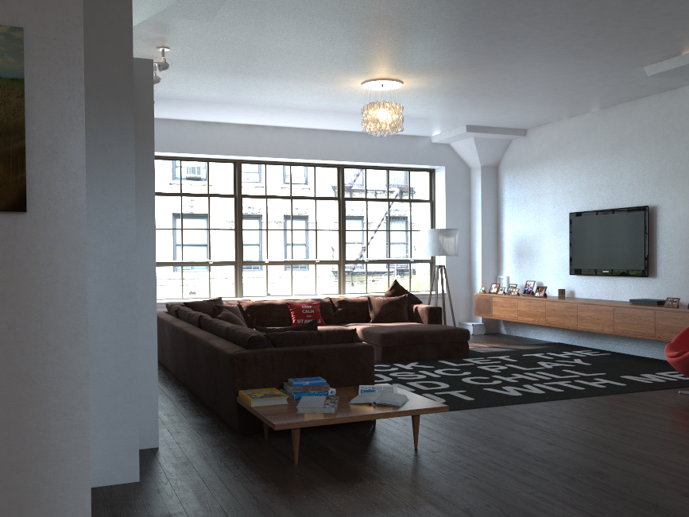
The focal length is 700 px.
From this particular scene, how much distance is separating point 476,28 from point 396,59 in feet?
3.33

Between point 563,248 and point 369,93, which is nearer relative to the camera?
point 369,93

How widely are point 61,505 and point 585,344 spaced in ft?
25.5

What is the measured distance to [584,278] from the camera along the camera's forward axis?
29.6 feet

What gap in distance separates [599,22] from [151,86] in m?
3.46

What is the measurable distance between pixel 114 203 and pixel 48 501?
1.72m

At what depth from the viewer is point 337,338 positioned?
202 inches

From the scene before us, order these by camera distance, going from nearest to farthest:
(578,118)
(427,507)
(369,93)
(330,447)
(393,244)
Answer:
(427,507) < (330,447) < (369,93) < (578,118) < (393,244)

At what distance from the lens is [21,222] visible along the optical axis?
2.35 m

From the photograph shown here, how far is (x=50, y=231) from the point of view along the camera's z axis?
2.38 m

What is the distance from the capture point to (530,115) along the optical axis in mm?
9112

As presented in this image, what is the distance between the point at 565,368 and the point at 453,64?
327 cm

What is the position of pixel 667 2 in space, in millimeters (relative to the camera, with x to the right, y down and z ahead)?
(2326, -1840, 5081)

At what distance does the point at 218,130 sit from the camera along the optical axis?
9445mm

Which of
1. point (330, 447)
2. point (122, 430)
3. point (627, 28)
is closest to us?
point (122, 430)

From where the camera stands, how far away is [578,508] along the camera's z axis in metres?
3.25

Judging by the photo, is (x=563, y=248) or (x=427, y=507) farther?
(x=563, y=248)

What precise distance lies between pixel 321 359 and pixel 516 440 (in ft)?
4.58

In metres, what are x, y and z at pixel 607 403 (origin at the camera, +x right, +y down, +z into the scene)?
(2.09, 1.15, 5.57)

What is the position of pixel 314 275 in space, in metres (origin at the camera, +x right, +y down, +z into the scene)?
(-0.44, 0.25, 10.36)

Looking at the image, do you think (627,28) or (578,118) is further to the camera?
(578,118)

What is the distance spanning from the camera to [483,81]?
7.32 metres

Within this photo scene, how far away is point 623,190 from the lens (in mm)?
8413
